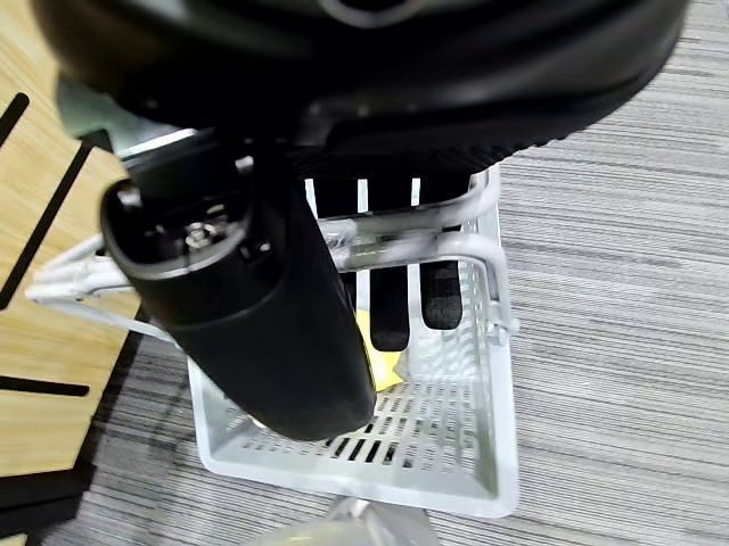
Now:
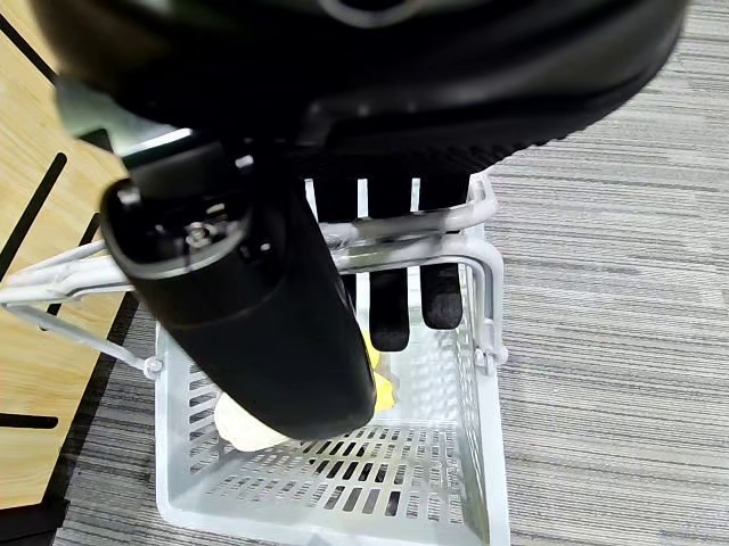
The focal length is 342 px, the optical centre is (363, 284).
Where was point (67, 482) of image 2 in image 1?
[95, 449]
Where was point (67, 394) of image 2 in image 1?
[99, 363]
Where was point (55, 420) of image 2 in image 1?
[86, 388]
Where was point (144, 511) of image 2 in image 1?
[170, 479]
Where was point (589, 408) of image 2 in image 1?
[620, 403]
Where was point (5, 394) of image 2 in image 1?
[39, 361]
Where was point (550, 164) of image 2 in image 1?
[591, 148]
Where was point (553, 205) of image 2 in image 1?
[592, 191]
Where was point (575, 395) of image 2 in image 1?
[605, 388]
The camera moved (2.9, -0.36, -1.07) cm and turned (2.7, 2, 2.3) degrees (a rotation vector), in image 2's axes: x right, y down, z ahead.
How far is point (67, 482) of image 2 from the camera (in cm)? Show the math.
In image 1: (95, 449)
Lens distortion: small
With the camera's turn undone = (95, 449) rotated by (-2.7, -2, -2.3) degrees = (76, 486)
Disparity in x = 76 − 67 = 9 px, too small to triangulate
Estimated depth ≈ 56.5 cm
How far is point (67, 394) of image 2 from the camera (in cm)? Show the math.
In image 1: (99, 363)
Lens distortion: small
With the camera's turn undone = (99, 363) rotated by (-2.7, -2, -2.3) degrees = (80, 394)
Disparity in x = 80 − 67 = 13 px
Pixels from centre = 80 − 363 = -283 px
Depth = (focal length × move right − pixels from centre × move ahead) / disparity = (342 × 2.9 − (-283) × (-1.07)) / 13 = (991.8 − 302.81) / 13 = 688.99 / 13 = 53.0 cm
